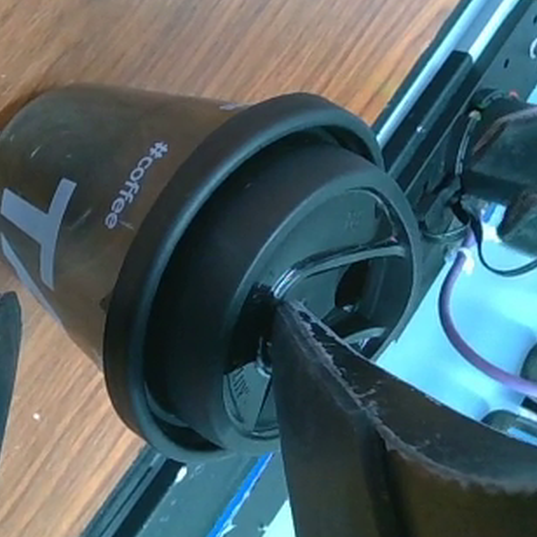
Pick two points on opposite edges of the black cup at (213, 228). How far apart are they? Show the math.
Real size ≈ 8.2 cm
Edges: (69, 334), (360, 122)
Size in the image = √((360 − 69)² + (334 − 122)²) = 360 px
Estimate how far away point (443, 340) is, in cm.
51.6
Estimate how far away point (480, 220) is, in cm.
43.4
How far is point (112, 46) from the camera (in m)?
0.223
